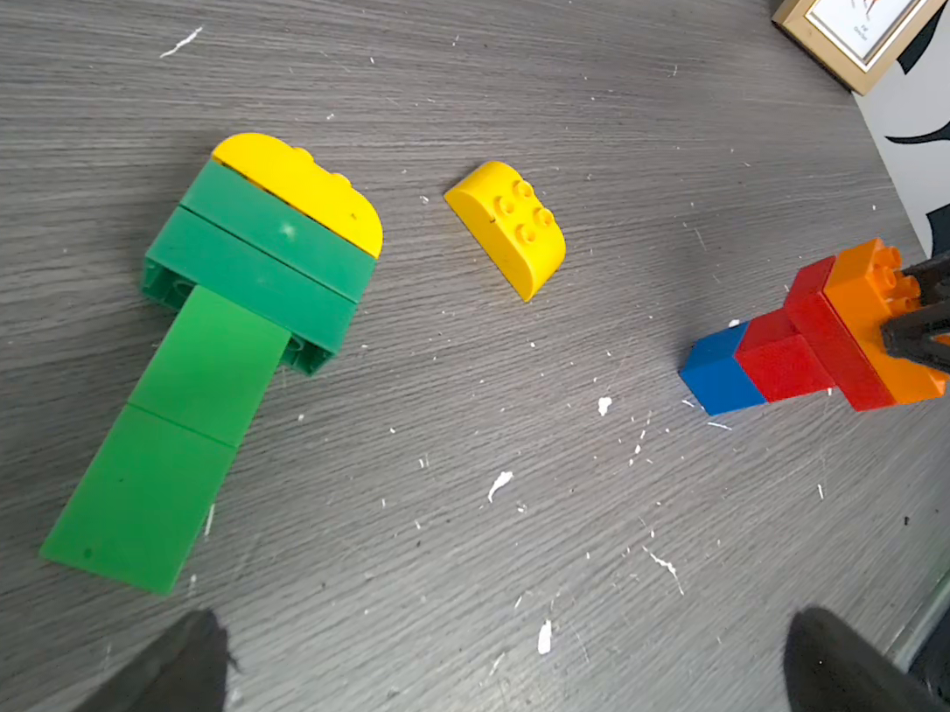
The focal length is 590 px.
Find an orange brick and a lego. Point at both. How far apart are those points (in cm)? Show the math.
Orange brick: at (868, 289), depth ≈ 24.9 cm
Lego: at (512, 223), depth ≈ 27.4 cm
Offset across the image ≈ 15.3 cm
Depth offset = 27.4 - 24.9 = 2.5 cm
Distance = √(offset across the image² + depth offset²) = √(15.3² + 2.5²) = 15.5 cm
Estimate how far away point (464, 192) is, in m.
0.271
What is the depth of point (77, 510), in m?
0.145
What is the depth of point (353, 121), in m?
0.269
